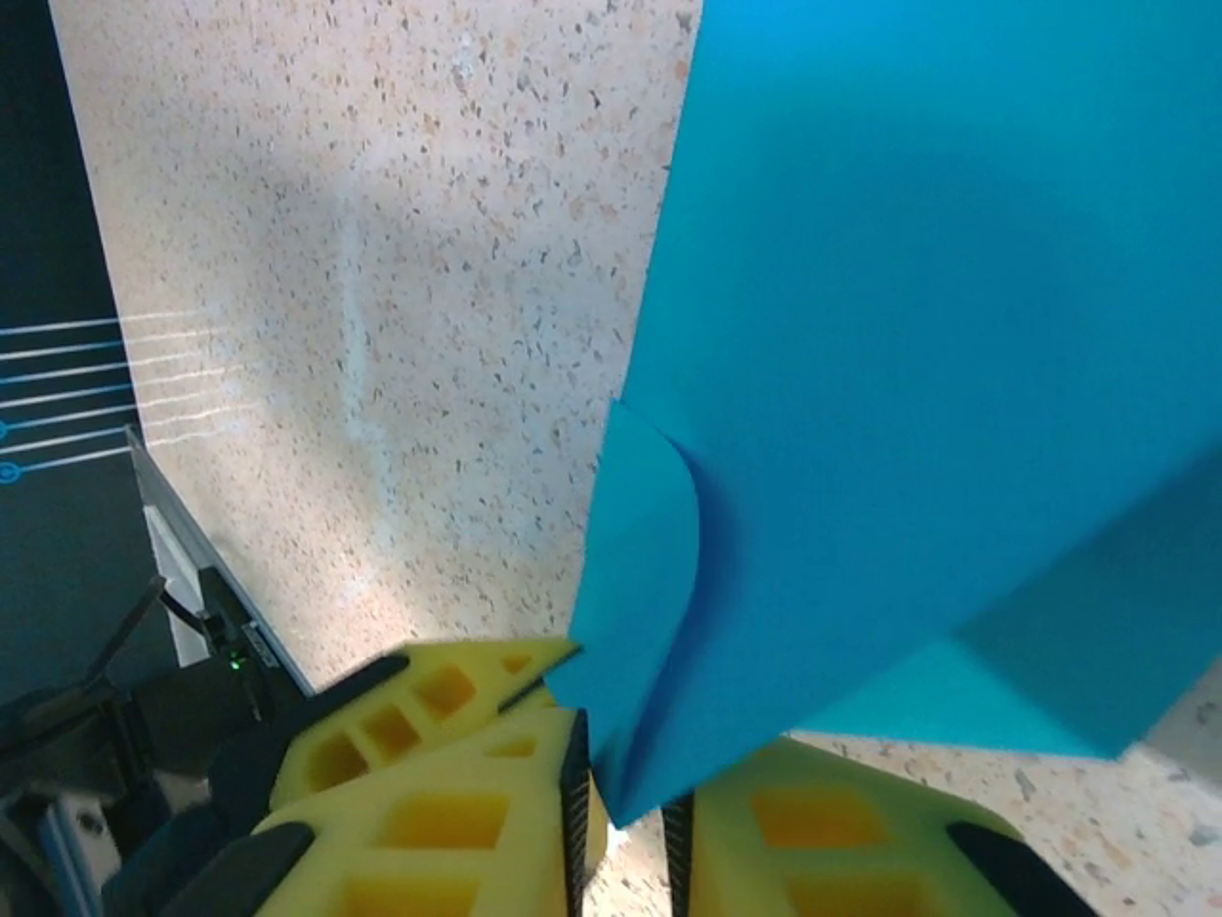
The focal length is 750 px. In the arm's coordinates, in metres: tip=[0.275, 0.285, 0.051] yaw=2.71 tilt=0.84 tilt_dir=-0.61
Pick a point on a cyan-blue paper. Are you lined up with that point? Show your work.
Cyan-blue paper: at (927, 367)
Going straight down, the gripper lands at: (624, 744)
Error right in the picture ≈ 0.011 m
Error up in the picture ≈ 0.043 m
Picture right, in the arm's axes = (cos(yaw), sin(yaw)) = (cos(2.71), sin(2.71)) = (-0.908, 0.418)
Picture up, in the arm's axes = (-sin(yaw), cos(yaw)) = (-0.418, -0.908)
Move = error right · picture right + error up · picture up = 0.011 · (-0.908, 0.418) + 0.043 · (-0.418, -0.908) = (-0.028, -0.034) m
New position = tip + move = (0.275, 0.285) + (-0.028, -0.034) = (0.247, 0.251) m
Length of the move = √((-0.028)² + (-0.034)²) = 0.044 m
Lined up (within 0.02 m)? 0.044 ≥ 0.02, so no
